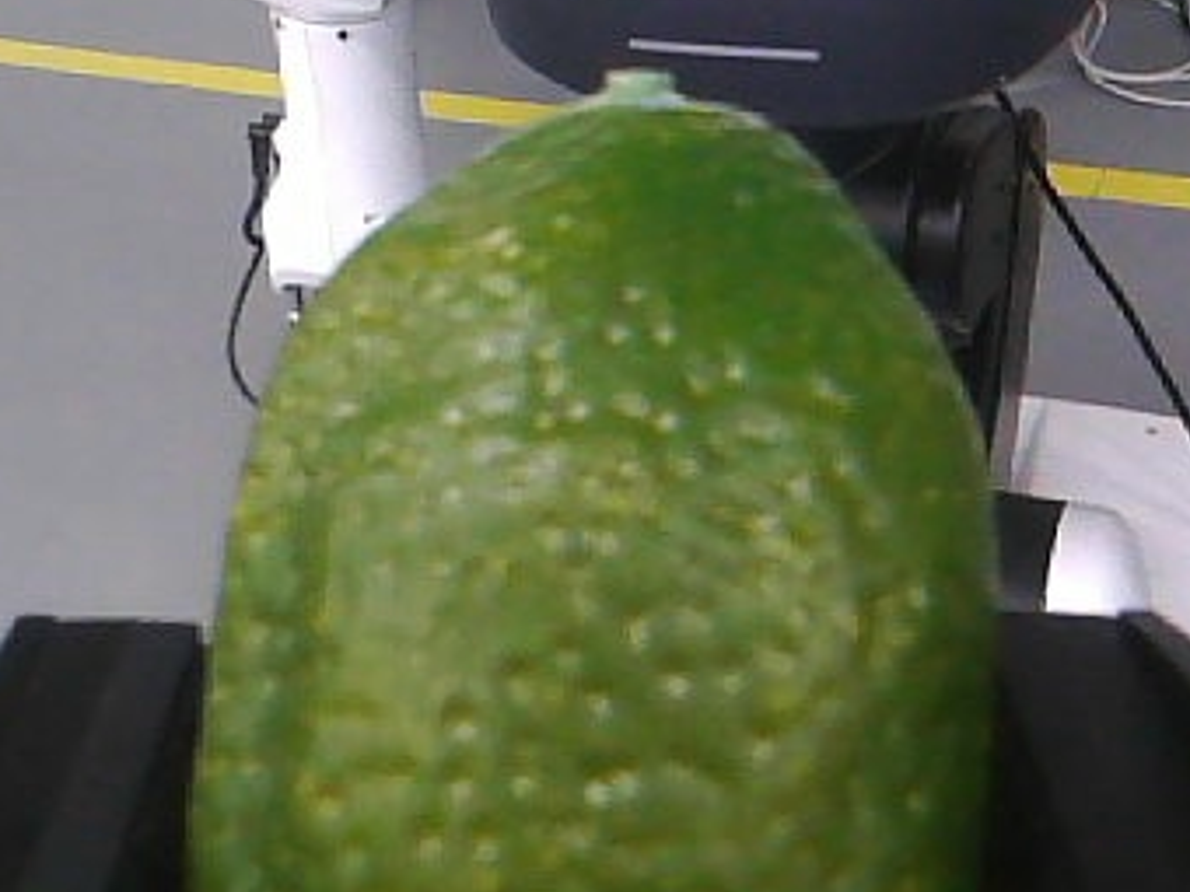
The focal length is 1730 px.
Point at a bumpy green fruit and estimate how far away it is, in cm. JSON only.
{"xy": [596, 771], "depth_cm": 9.8}
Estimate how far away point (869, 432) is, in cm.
10.9
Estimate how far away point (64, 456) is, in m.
1.819
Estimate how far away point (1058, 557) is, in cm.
93.1
